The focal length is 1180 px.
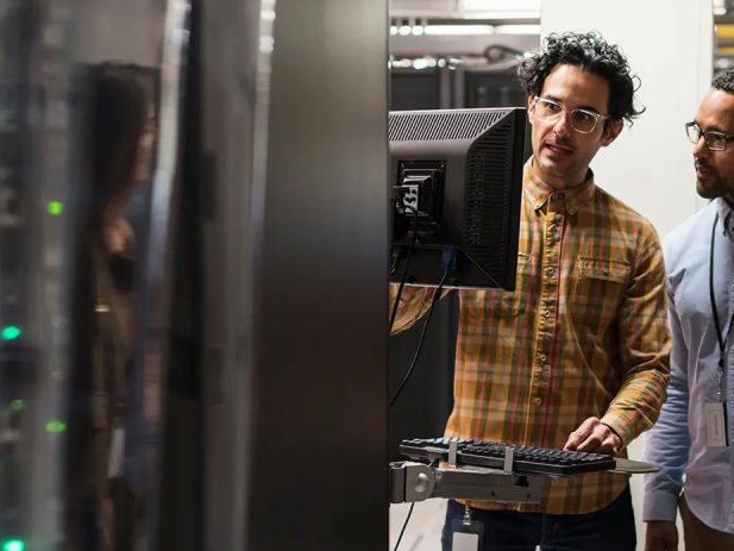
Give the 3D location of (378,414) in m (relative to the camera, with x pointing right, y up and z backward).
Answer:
(0.01, -0.15, -1.32)

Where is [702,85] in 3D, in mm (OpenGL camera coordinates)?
(904, 513, -3133)

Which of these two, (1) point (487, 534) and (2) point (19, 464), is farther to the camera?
(1) point (487, 534)

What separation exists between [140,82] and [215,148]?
7 cm

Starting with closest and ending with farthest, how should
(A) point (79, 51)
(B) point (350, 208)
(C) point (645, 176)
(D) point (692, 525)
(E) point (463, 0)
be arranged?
1. (A) point (79, 51)
2. (B) point (350, 208)
3. (D) point (692, 525)
4. (C) point (645, 176)
5. (E) point (463, 0)

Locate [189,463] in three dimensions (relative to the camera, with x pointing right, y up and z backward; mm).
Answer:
(-116, -123, -783)

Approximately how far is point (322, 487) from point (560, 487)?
3.66 ft

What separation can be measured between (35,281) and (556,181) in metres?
1.64

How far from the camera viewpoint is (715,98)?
2415 millimetres

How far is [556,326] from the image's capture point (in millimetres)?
2180

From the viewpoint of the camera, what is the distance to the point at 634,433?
6.71 feet

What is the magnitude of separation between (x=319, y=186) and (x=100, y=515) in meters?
0.39

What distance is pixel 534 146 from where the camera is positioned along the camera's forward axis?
2.31 metres

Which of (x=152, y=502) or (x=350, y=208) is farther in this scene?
(x=350, y=208)

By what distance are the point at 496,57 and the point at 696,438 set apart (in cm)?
459

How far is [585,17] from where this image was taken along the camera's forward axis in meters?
3.18

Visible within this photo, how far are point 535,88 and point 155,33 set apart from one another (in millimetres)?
1676

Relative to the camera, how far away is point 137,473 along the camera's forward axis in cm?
75

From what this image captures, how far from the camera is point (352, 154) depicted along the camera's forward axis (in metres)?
1.16

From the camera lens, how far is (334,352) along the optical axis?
1107 millimetres

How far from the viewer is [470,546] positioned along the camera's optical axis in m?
2.02

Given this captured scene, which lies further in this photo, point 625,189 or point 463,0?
point 463,0

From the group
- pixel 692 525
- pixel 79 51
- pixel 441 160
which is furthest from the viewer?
pixel 692 525
